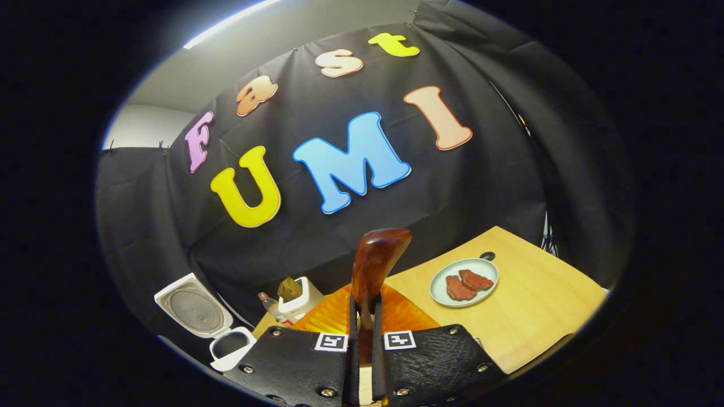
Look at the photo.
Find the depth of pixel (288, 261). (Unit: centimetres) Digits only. 67.2
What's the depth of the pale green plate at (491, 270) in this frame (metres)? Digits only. 0.377
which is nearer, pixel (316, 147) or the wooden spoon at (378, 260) wooden spoon at (378, 260)
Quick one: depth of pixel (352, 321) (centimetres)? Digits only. 8.1
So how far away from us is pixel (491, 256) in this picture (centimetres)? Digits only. 44.8
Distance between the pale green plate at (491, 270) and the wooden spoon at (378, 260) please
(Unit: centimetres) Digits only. 47.8
